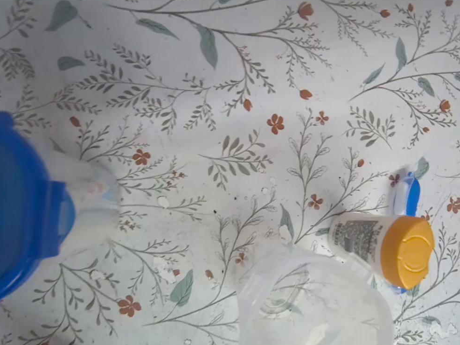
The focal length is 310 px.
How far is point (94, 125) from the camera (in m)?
0.276
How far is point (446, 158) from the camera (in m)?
0.308
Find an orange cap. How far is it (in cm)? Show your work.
Pixel: (407, 248)
Endpoints: (398, 286), (414, 217)
Apparent span = sqrt((414 - 398)^2 + (286 - 217)^2) = 71 px
Physical span ≈ 4.1 cm
Depth = focal length * physical span / apparent span = 310 * 4.1 / 71 = 17.9 cm
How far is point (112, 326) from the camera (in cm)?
28.0
